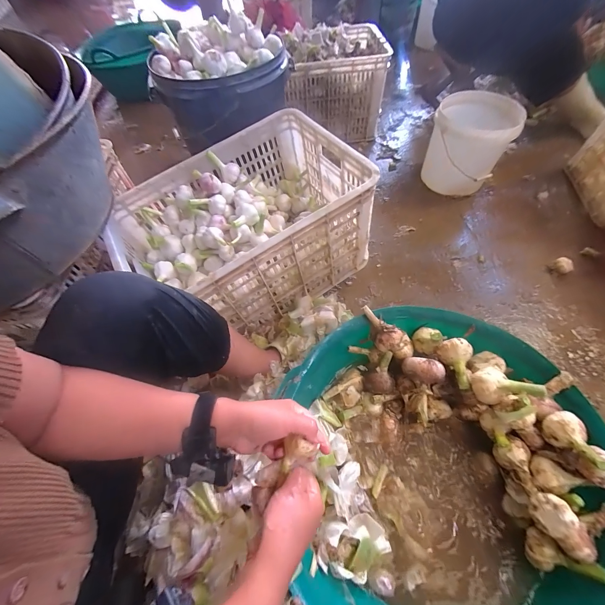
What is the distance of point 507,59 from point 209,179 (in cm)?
155.3

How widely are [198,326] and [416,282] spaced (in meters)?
0.628

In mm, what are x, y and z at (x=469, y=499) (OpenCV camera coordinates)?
(301, 354, 503)

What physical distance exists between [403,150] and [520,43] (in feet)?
2.487

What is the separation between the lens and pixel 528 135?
1.158 metres

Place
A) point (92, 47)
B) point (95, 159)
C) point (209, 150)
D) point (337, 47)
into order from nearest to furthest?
point (95, 159)
point (209, 150)
point (337, 47)
point (92, 47)

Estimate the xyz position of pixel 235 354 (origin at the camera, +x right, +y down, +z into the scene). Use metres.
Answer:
(-0.127, 0.098, 0.528)

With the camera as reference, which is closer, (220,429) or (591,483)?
(220,429)

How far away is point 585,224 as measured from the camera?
35.27 inches

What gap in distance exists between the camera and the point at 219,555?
0.338 meters

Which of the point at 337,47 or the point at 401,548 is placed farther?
the point at 337,47

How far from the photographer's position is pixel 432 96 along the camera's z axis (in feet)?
4.327

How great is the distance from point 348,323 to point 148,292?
1.187ft

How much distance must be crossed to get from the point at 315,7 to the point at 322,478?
2.452m

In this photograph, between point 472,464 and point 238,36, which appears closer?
point 472,464

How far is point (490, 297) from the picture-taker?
2.560ft

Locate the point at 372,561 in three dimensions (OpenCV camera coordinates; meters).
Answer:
(0.118, 0.432, 0.466)

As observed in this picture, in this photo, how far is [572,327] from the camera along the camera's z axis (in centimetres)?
72.9

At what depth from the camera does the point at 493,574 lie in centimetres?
44.7

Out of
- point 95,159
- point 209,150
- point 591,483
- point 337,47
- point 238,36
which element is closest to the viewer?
point 591,483

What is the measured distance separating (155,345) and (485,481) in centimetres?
60.6

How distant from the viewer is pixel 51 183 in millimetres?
432

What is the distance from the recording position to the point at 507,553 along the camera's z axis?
47.8 cm
